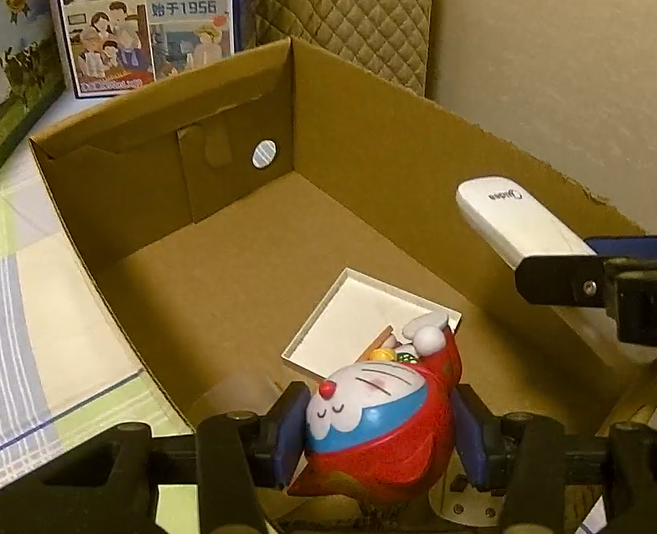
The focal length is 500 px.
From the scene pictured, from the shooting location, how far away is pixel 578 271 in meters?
0.16

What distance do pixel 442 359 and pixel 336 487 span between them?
0.05 meters

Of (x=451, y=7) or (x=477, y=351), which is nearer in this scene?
(x=477, y=351)

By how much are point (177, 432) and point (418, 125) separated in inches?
9.34

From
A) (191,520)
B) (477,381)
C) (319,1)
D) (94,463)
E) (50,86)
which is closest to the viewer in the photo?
(94,463)

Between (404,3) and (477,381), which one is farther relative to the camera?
(404,3)

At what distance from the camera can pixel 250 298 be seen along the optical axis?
346mm

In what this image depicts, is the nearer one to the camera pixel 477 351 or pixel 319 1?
pixel 477 351

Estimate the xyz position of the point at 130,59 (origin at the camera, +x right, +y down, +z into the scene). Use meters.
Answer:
(-0.235, -0.239, 0.516)

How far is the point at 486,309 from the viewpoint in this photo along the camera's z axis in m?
0.34

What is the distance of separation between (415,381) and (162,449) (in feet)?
0.22

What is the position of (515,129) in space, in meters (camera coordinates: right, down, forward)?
(0.326, -0.245, 0.820)

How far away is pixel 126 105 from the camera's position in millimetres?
295

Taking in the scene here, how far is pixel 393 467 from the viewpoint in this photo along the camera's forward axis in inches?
4.67

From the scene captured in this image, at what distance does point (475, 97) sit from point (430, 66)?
4.70 inches

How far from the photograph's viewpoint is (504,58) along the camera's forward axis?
76.9 cm

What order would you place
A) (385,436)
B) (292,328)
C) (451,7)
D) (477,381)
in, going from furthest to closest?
(451,7) > (292,328) > (477,381) > (385,436)

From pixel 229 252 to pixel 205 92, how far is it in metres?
0.12

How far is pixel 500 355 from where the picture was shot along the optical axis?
0.31 metres

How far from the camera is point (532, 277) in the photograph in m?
0.18

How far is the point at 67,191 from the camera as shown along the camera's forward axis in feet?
0.98

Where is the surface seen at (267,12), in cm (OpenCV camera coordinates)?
(-8.9, -34.0, 60.9)

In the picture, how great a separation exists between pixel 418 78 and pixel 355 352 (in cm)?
65.5
